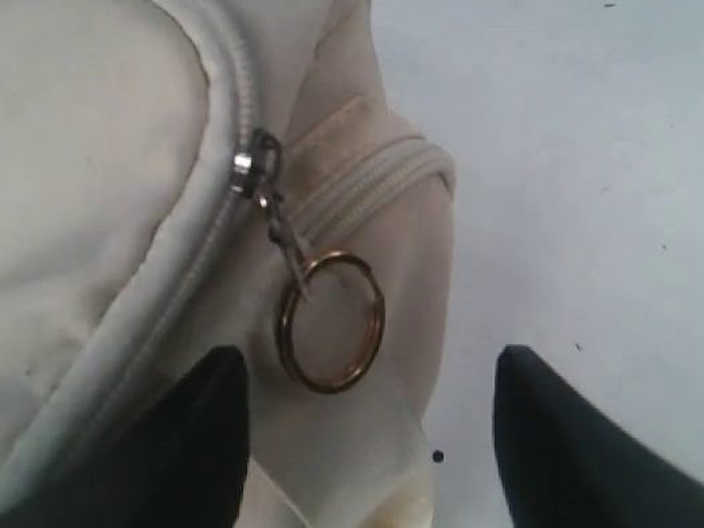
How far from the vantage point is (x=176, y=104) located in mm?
114

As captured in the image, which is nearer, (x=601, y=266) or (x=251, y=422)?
(x=251, y=422)

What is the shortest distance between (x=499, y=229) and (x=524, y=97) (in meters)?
0.088

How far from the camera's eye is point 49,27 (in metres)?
0.119

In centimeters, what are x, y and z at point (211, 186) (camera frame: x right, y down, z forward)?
(-2.3, -1.3, 10.9)

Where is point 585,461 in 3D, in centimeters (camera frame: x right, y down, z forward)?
(2.8, 2.3, 8.1)

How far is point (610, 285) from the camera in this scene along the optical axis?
297mm

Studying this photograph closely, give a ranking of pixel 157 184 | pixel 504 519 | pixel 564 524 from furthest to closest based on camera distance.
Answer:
pixel 504 519 > pixel 157 184 > pixel 564 524

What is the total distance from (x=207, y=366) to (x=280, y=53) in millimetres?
64

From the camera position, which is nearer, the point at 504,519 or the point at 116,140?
the point at 116,140

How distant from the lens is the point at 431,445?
266mm

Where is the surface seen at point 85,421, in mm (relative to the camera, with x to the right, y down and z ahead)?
(-39, 23, 100)

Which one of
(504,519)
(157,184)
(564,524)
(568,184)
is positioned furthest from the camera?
(568,184)

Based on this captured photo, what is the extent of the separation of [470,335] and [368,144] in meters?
0.157

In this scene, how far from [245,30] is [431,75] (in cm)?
25.5

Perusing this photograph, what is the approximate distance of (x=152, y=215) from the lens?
0.359ft

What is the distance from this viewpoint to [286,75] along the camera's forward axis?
5.19 inches

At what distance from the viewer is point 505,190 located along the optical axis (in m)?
0.326

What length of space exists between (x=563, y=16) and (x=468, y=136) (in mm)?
111

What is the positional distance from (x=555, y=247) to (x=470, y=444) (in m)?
0.101

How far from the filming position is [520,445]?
0.104m

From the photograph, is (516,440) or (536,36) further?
(536,36)

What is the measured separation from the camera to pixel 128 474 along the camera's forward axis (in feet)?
0.258
